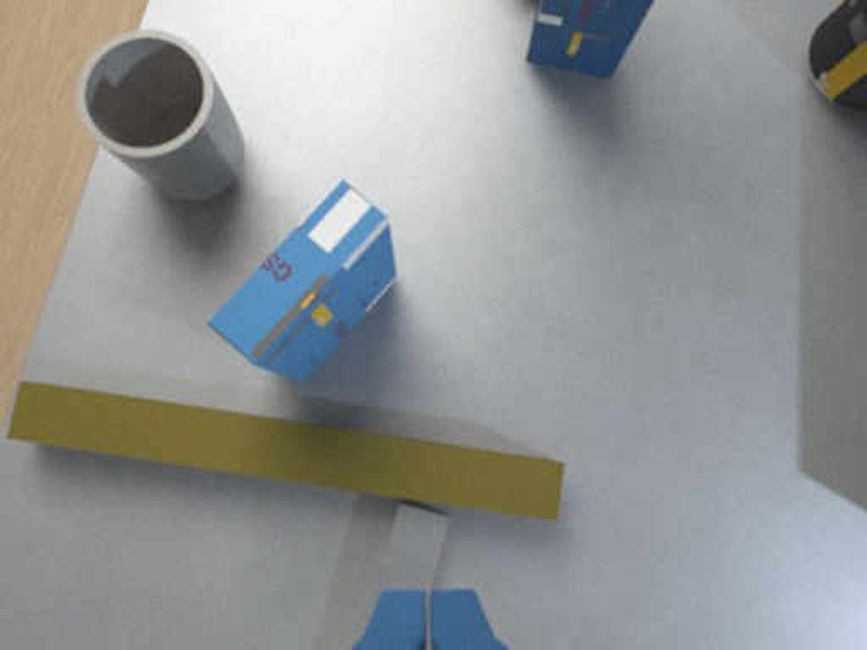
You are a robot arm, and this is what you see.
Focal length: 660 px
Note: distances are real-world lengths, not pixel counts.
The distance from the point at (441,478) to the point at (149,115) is 250 millimetres.
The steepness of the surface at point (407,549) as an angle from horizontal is 0 degrees.
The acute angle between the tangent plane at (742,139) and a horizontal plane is 0 degrees.
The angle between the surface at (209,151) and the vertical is 1 degree.
